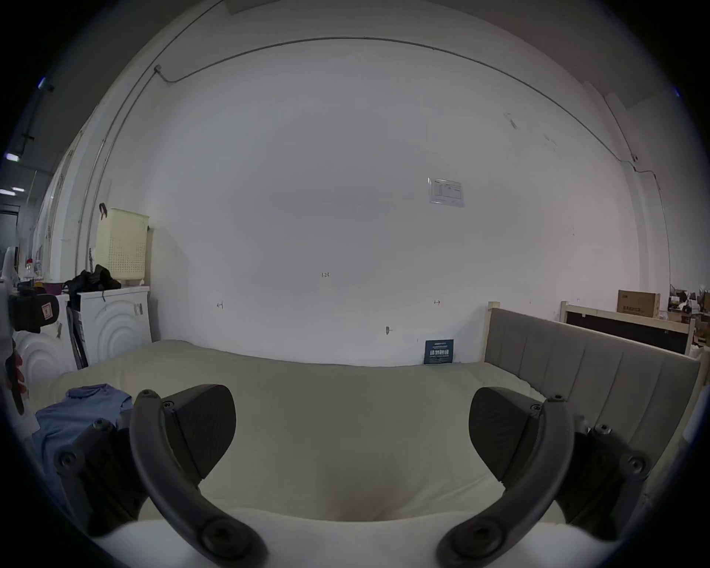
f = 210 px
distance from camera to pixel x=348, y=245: 108.8 cm
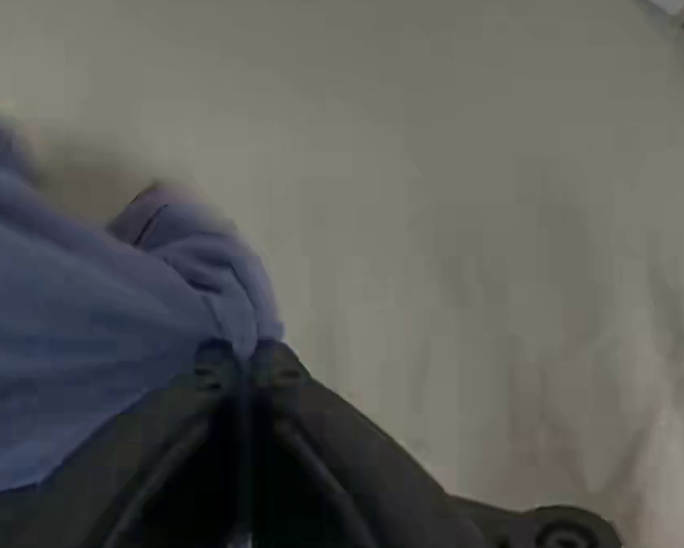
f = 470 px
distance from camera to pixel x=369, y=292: 32.3 cm
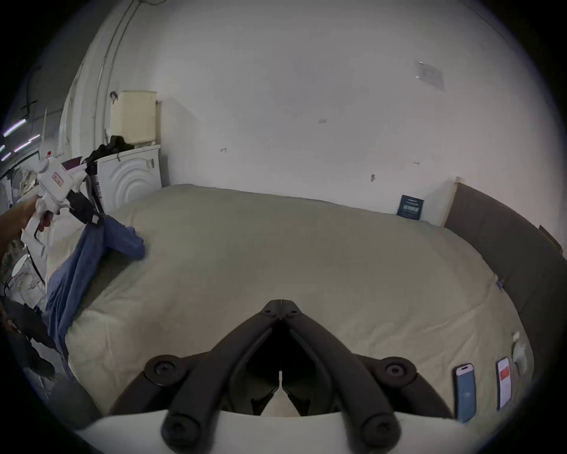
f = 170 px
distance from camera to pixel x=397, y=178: 84.2 cm
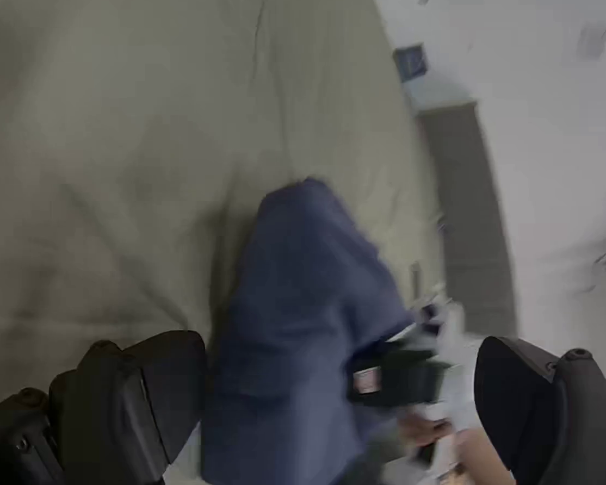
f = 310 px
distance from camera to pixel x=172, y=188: 12.9 cm
